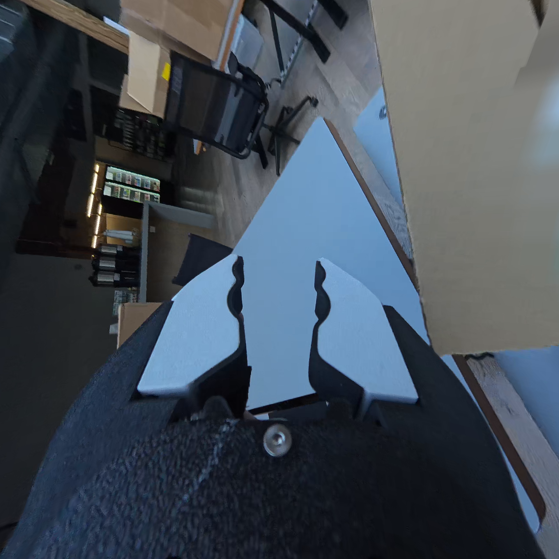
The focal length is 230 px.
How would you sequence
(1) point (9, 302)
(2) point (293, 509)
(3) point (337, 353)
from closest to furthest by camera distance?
(2) point (293, 509)
(3) point (337, 353)
(1) point (9, 302)

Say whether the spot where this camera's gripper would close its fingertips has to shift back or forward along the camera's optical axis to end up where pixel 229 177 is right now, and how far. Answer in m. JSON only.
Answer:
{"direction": "forward", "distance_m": 3.411}

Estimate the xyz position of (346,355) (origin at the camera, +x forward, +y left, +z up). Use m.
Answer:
(0.072, -0.020, -0.023)

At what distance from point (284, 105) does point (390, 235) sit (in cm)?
259.9

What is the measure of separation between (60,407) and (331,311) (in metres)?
5.359

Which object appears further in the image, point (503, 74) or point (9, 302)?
point (9, 302)

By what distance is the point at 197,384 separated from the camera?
0.062 m

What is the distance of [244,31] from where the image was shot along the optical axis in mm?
2729

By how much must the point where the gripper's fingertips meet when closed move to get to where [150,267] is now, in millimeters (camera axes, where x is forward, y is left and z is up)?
(3307, 1895, 167)

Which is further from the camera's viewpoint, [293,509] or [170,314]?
[170,314]

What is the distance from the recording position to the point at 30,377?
367.0cm

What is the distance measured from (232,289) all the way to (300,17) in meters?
3.313

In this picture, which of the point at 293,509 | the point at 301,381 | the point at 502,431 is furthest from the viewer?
the point at 301,381

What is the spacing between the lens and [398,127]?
0.153 metres

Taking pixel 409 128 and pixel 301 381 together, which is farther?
pixel 301 381

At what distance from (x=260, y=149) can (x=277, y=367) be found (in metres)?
2.643

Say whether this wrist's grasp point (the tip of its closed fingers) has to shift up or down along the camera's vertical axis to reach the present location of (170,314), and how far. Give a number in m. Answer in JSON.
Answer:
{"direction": "down", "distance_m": 0.024}

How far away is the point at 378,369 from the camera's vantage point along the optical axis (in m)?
0.068

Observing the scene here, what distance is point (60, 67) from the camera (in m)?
4.527

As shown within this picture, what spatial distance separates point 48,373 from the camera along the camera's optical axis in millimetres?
3795

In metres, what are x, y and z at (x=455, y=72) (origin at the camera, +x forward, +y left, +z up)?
(0.138, -0.103, 0.122)

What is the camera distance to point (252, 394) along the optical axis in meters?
0.748

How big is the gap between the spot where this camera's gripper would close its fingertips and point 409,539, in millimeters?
119

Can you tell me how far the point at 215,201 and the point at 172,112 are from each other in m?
2.624

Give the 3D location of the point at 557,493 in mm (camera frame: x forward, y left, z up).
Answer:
(683, -809, -625)

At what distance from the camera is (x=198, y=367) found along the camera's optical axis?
67 mm

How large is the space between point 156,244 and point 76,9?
306.8 cm
